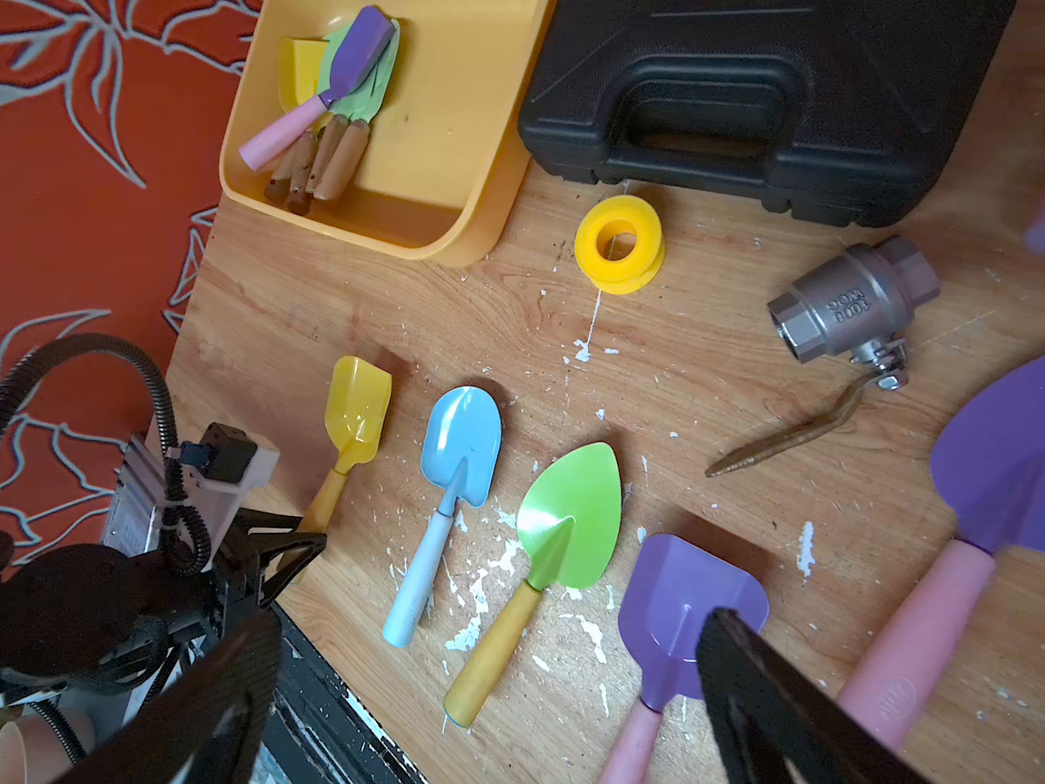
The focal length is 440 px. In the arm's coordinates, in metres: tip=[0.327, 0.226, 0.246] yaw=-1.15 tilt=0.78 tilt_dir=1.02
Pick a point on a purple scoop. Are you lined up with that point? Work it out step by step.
Purple scoop: at (663, 593)
Going straight down, the gripper lands at: (663, 517)
Offset right in the picture ≈ 0.000 m
Offset up in the picture ≈ -0.042 m
Picture right, in the arm's axes = (cos(yaw), sin(yaw)) = (cos(-1.15), sin(-1.15)) = (0.408, -0.913)
Picture up, in the arm's axes = (-sin(yaw), cos(yaw)) = (0.913, 0.408)
Move = offset right · picture right + offset up · picture up = 0.000 · (0.408, -0.913) + (-0.042) · (0.913, 0.408) = (-0.038, -0.017) m
Goal = tip + move = (0.327, 0.226) + (-0.038, -0.017) = (0.289, 0.209) m
Distance to move = √((-0.038)² + (-0.017)²) = 0.042 m
Lined up (within 0.02 m)? 0.042 ≥ 0.02, so no
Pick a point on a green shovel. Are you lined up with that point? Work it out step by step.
Green shovel: at (569, 518)
Going straight down, the gripper lands at: (663, 517)
Offset right in the picture ≈ -0.063 m
Offset up in the picture ≈ -0.005 m
Picture right, in the arm's axes = (cos(yaw), sin(yaw)) = (cos(-1.15), sin(-1.15)) = (0.408, -0.913)
Picture up, in the arm's axes = (-sin(yaw), cos(yaw)) = (0.913, 0.408)
Move = offset right · picture right + offset up · picture up = -0.063 · (0.408, -0.913) + (-0.005) · (0.913, 0.408) = (-0.030, 0.055) m
Goal = tip + move = (0.327, 0.226) + (-0.030, 0.055) = (0.297, 0.281) m
Distance to move = √((-0.030)² + 0.055²) = 0.063 m
Lined up (within 0.02 m)? 0.063 ≥ 0.02, so no
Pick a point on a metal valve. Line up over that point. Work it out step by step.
Metal valve: at (847, 307)
Going straight down, the gripper lands at: (663, 517)
Offset right in the picture ≈ 0.101 m
Offset up in the picture ≈ 0.107 m
Picture right, in the arm's axes = (cos(yaw), sin(yaw)) = (cos(-1.15), sin(-1.15)) = (0.408, -0.913)
Picture up, in the arm's axes = (-sin(yaw), cos(yaw)) = (0.913, 0.408)
Move = offset right · picture right + offset up · picture up = 0.101 · (0.408, -0.913) + 0.107 · (0.913, 0.408) = (0.139, -0.049) m
Goal = tip + move = (0.327, 0.226) + (0.139, -0.049) = (0.466, 0.177) m
Distance to move = √(0.139² + (-0.049)²) = 0.147 m
Lined up to begin with (within 0.02 m)? 0.147 ≥ 0.02, so no
